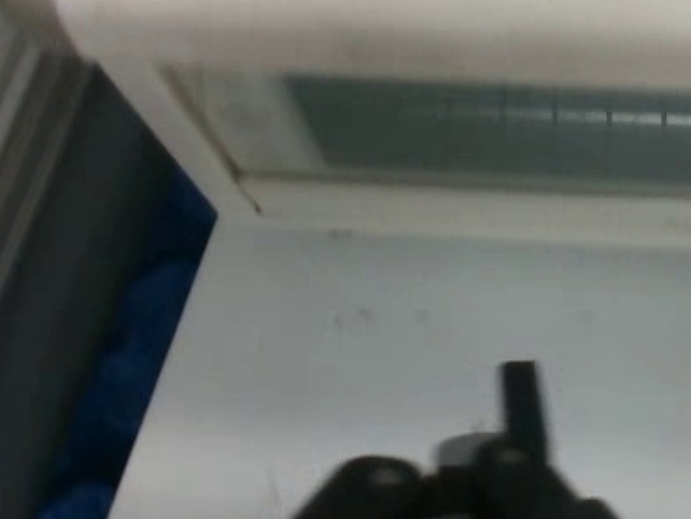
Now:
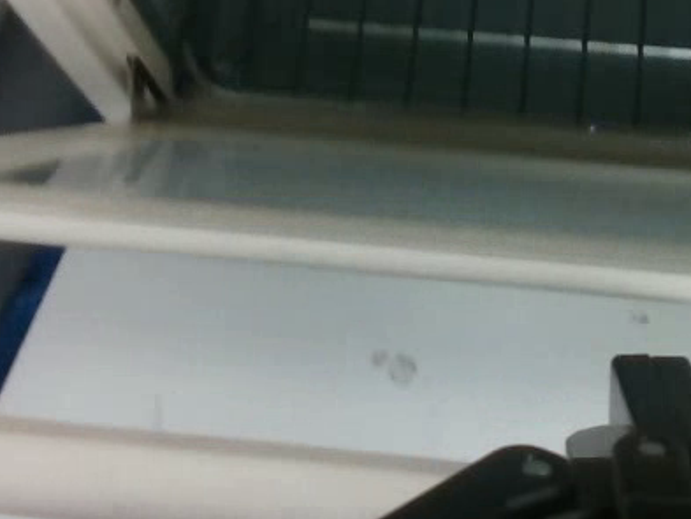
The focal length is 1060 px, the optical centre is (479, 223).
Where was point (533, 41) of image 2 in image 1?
[615, 117]
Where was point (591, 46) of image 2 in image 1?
[671, 119]
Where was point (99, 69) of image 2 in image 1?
[223, 174]
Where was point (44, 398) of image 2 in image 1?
[171, 475]
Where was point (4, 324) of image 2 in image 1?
[95, 386]
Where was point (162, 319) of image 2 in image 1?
[276, 395]
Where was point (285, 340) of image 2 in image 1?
[393, 412]
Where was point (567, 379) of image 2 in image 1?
[664, 441]
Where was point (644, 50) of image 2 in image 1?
out of view
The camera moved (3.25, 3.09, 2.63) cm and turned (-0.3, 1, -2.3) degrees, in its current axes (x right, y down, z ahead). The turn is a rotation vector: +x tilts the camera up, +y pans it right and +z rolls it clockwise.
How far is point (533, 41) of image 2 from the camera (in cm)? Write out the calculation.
Match in image 1: (615, 117)
Lens distortion: small
Corrected for the turn = (615, 117) rotated by (0.3, -1, 2.3) degrees = (601, 117)
Disparity in y = 117 - 41 = 76 px
Pixels from centre = 117 - 223 = -106 px
Depth = (focal length × move down - pixels from centre × move ahead) / disparity = (1060 × 3.09 - (-106) × 2.63) / 76 = (3275.4 - (-278.78)) / 76 = 3554.18 / 76 = 46.8 cm
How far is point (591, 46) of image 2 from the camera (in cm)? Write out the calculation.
Match in image 1: (671, 119)
Lens distortion: small
Corrected for the turn = (671, 119) rotated by (0.3, -1, 2.3) degrees = (656, 121)
Disparity in y = 121 - 46 = 75 px
Pixels from centre = 121 - 223 = -102 px
Depth = (focal length × move down - pixels from centre × move ahead) / disparity = (1060 × 3.09 - (-102) × 2.63) / 75 = (3275.4 - (-268.26)) / 75 = 3543.66 / 75 = 47.2 cm
